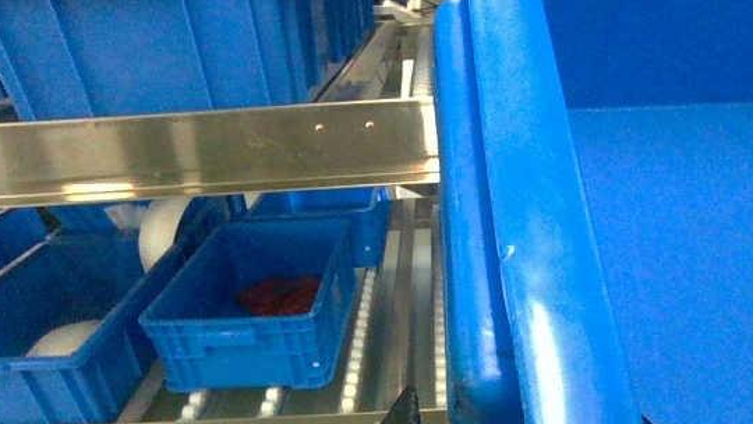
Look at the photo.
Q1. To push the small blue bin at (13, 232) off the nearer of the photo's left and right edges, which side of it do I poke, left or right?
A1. right

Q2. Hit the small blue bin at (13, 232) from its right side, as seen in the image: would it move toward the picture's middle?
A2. no

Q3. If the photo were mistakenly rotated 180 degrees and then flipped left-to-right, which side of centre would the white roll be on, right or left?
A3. left

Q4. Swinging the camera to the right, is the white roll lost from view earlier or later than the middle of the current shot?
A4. earlier

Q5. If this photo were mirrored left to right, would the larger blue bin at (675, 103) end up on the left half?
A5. yes

